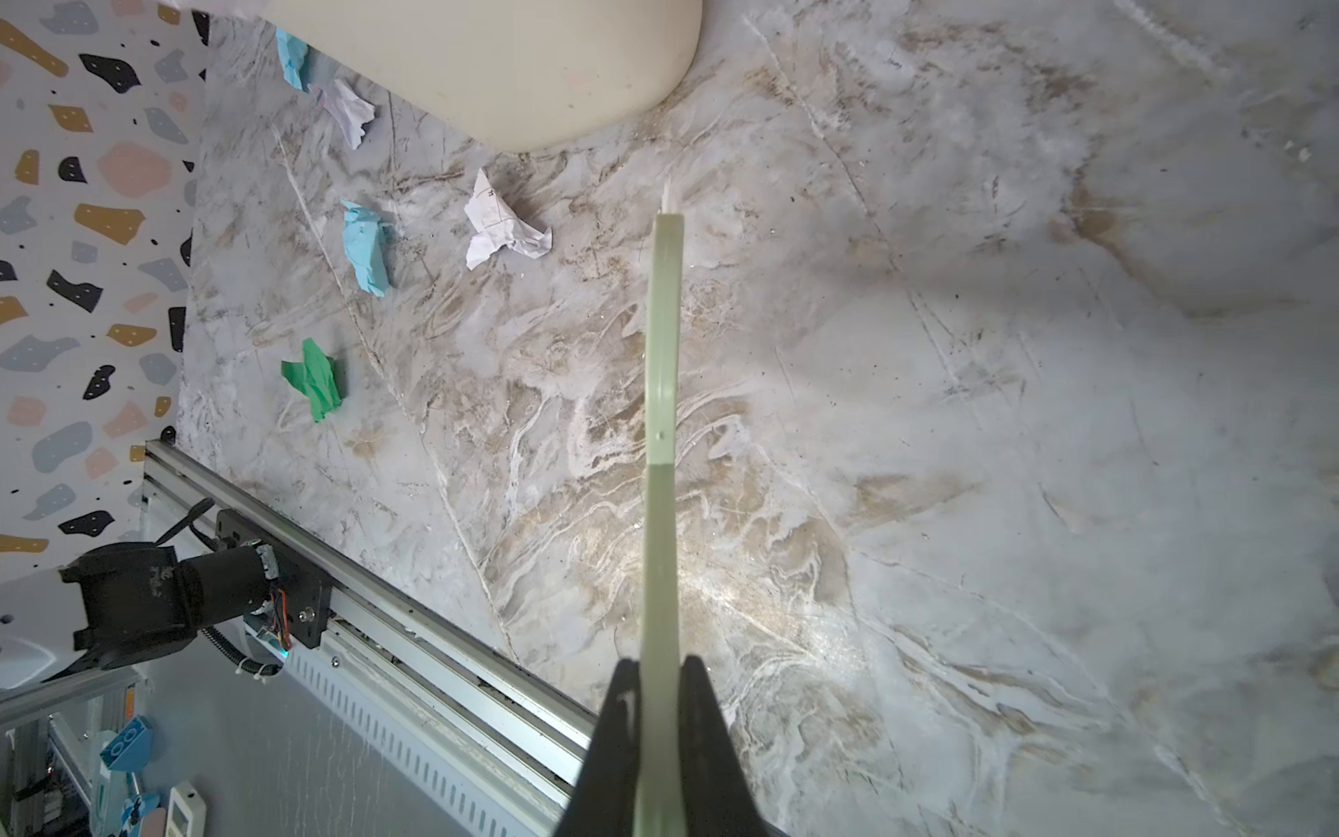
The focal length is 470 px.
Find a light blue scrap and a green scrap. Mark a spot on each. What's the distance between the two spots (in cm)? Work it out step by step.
Light blue scrap: at (365, 251), depth ≈ 38.7 cm
Green scrap: at (314, 376), depth ≈ 42.2 cm
Offset across the image ≈ 11.5 cm
Depth offset = 42.2 - 38.7 = 3.5 cm
Distance = √(offset across the image² + depth offset²) = √(11.5² + 3.5²) = 12.0 cm
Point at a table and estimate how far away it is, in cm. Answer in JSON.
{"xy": [1013, 435], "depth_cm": 22.0}
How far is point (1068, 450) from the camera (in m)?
0.212
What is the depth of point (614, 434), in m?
0.314
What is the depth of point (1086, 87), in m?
0.208
